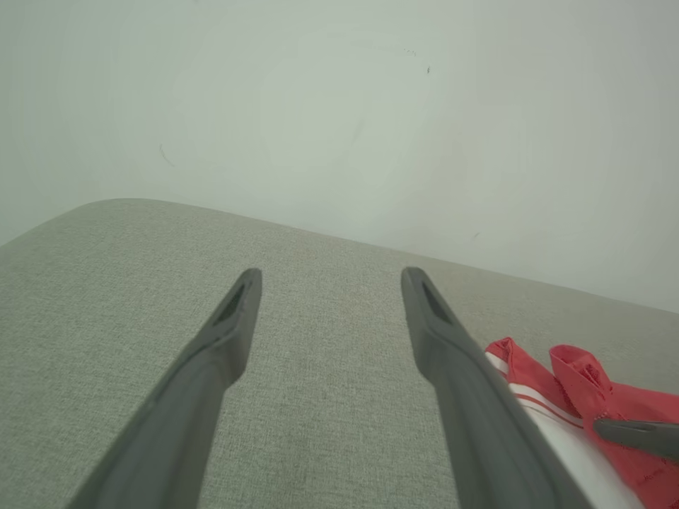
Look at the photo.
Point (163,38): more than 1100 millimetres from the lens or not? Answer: No.
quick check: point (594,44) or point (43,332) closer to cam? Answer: Point (43,332).
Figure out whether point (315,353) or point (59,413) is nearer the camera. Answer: Point (59,413).
